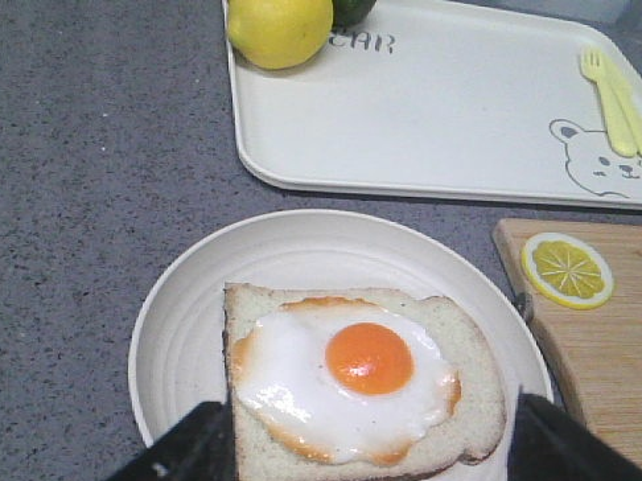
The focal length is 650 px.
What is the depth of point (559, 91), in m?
0.57
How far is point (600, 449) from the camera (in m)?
0.09
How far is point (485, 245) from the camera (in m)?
0.42
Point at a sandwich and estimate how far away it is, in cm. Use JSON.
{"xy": [357, 377], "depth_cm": 29.6}
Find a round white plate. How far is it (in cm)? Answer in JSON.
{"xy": [344, 243], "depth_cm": 36.9}
